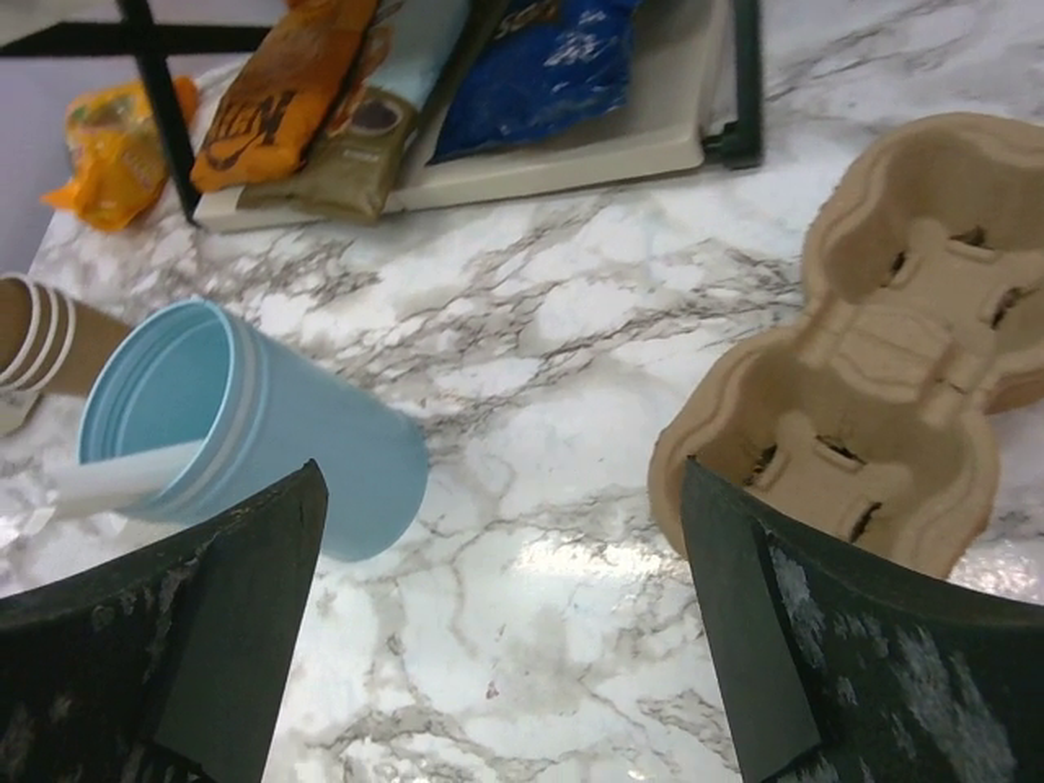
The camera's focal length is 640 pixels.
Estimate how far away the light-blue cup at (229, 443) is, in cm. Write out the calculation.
True size ≈ 18.3 cm
Opposite edges: (103, 370), (395, 539)
Size in pixels = √((395 − 103)² + (539 − 370)²) = 337 px
Depth = focal length × true size / size in pixels = 640 × 18.3 / 337 = 34.8 cm
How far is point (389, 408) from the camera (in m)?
0.407
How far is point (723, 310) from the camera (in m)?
0.362
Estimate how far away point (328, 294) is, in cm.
51.1
